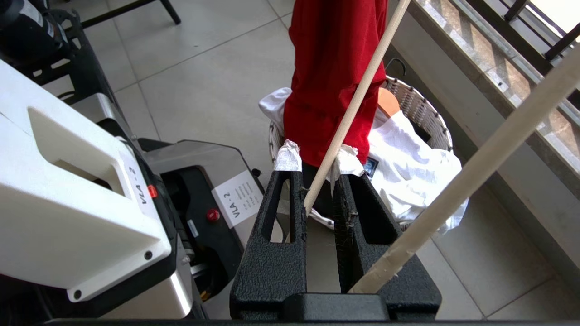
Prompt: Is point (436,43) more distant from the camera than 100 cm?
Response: No

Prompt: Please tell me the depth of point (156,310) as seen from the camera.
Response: About 34.5 cm

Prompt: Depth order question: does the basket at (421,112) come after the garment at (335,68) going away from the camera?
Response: Yes

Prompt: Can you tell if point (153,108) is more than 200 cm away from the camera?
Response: No

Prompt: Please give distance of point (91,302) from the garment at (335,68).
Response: About 47.5 cm

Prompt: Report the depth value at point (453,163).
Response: About 55.3 cm

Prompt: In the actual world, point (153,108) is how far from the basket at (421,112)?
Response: About 92.1 cm

